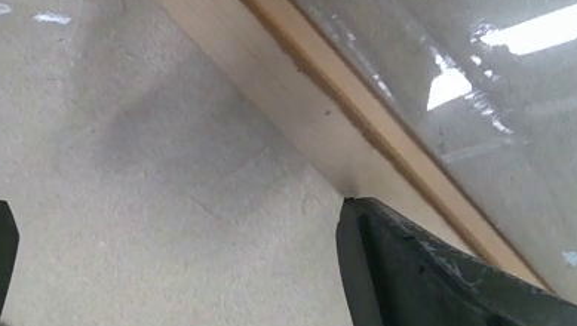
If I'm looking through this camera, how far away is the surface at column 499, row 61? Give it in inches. It's 6.3in away.
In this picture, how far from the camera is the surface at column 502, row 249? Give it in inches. Depth: 7.4in.
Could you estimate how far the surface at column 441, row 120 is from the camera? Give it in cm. That's 16.9cm.
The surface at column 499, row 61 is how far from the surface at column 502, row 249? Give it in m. About 0.057m.
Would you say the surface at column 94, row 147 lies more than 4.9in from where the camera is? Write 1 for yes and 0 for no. 1
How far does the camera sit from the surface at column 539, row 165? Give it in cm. I'd estimate 17.5cm.
